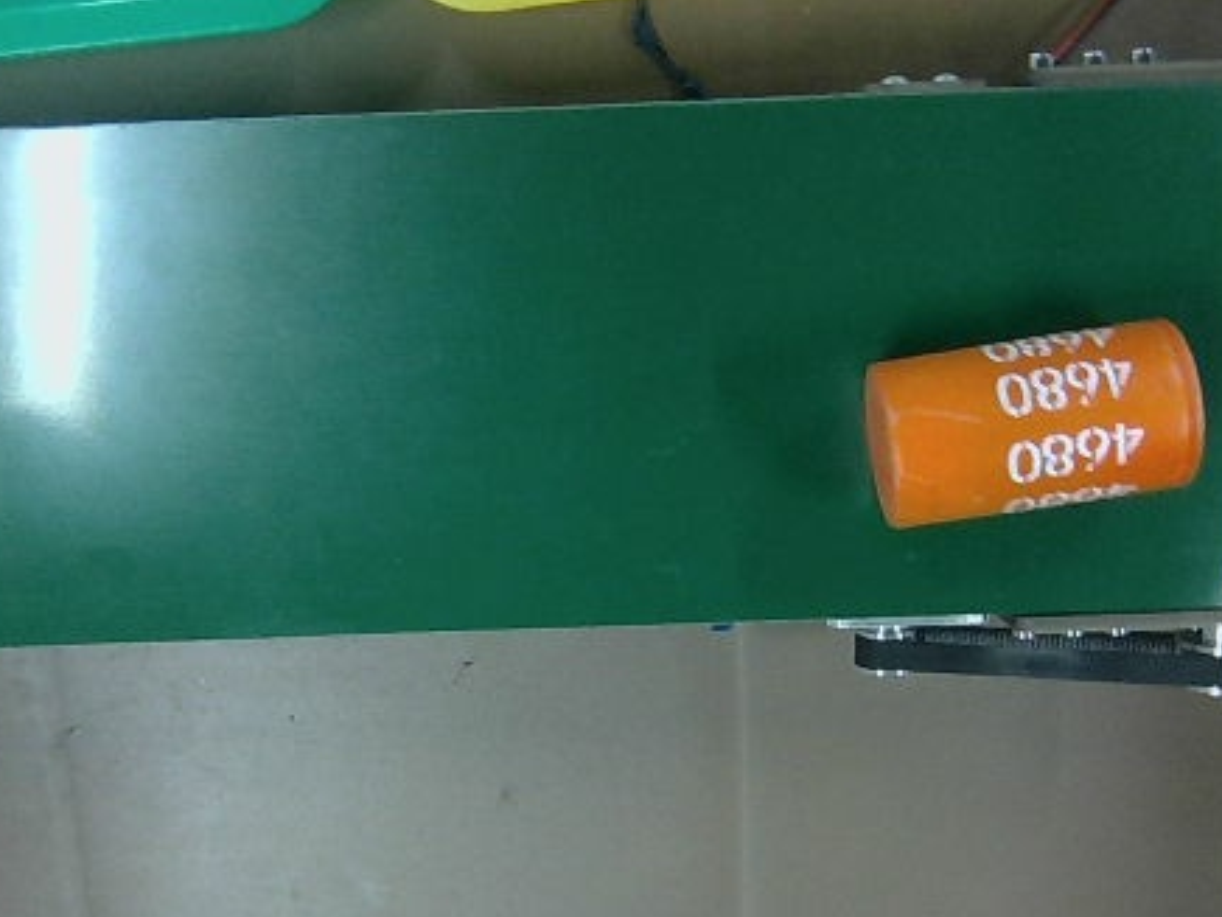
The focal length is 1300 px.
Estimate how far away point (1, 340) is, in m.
0.366
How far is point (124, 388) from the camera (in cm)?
37.0
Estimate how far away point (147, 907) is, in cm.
48.4
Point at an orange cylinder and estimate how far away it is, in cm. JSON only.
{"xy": [1088, 413], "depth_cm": 35.4}
